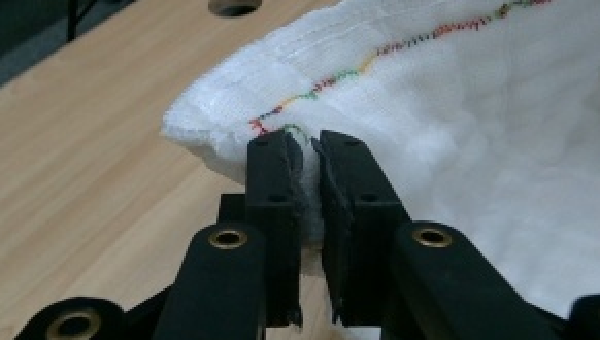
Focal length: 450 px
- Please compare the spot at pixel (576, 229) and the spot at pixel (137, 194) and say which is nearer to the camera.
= spot at pixel (576, 229)
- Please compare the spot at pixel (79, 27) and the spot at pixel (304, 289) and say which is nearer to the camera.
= spot at pixel (304, 289)
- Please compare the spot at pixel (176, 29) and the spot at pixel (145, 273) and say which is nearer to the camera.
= spot at pixel (145, 273)
